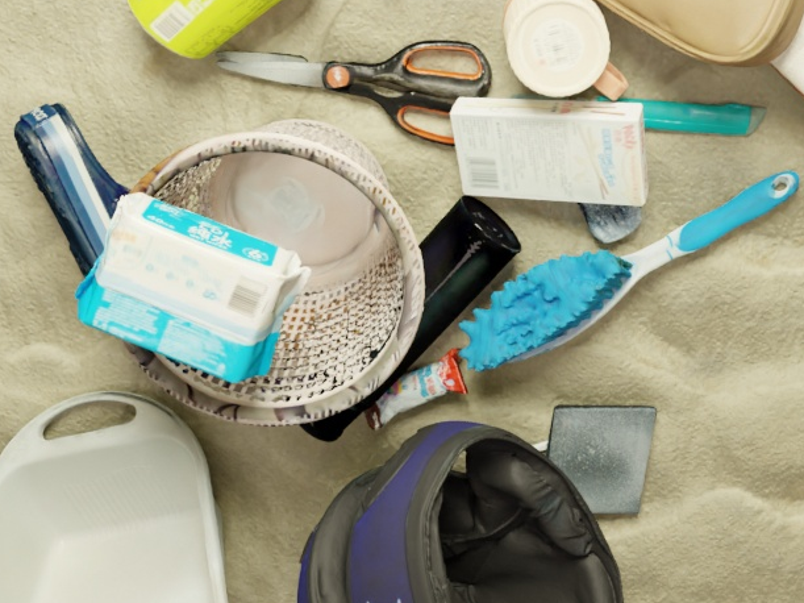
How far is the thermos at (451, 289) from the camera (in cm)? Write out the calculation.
Edge pixels: (498, 214), (303, 428)
True span across the view ≈ 24.8 cm
Span in the image = √((498 − 303)² + (428 − 214)²) = 290 px
Focal length ≈ 1210 px
Depth = focal length × true span ÷ span in the image = 1210 × 24.8 ÷ 290 = 103.5 cm
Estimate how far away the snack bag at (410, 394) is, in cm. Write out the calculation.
Edge pixels: (365, 413), (463, 373)
True span across the view ≈ 9.4 cm
Span in the image = √((463 − 365)² + (413 − 373)²) = 106 px
Depth = focal length × true span ÷ span in the image = 1210 × 9.4 ÷ 106 = 107.3 cm
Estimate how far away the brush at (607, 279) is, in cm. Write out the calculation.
Edge pixels: (463, 360), (793, 172)
True span across the view ≈ 32.5 cm
Span in the image = √((793 − 463)² + (360 − 172)²) = 380 px
Depth = focal length × true span ÷ span in the image = 1210 × 32.5 ÷ 380 = 103.5 cm
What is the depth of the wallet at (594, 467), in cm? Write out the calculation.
Edge pixels: (545, 451), (650, 451)
True span across the view ≈ 9.6 cm
Span in the image = 650 − 545 = 105 px
Depth = focal length × true span ÷ span in the image = 1210 × 9.6 ÷ 105 = 110.6 cm
